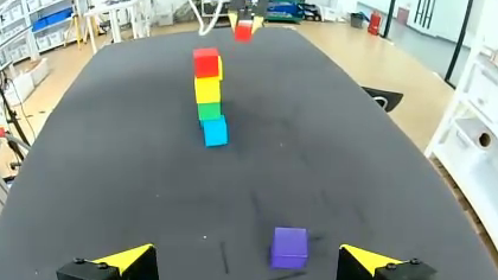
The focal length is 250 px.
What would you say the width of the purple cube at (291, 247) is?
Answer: 33 mm.
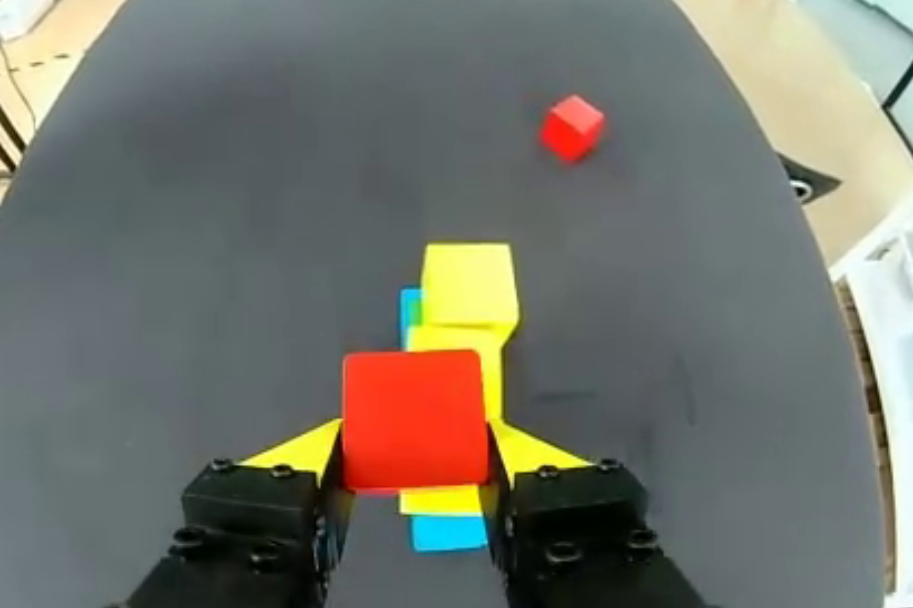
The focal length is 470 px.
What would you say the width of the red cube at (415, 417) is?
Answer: 33 mm.
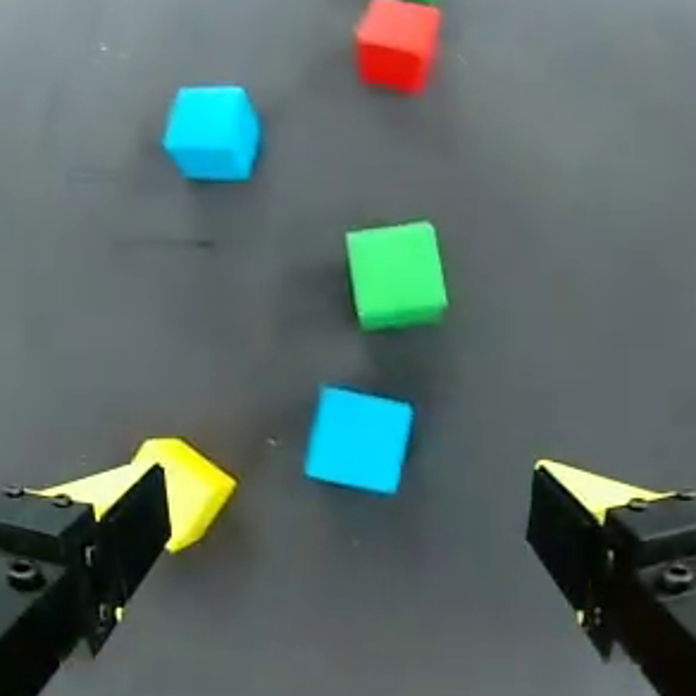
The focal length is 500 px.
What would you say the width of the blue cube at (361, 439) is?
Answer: 32 mm.
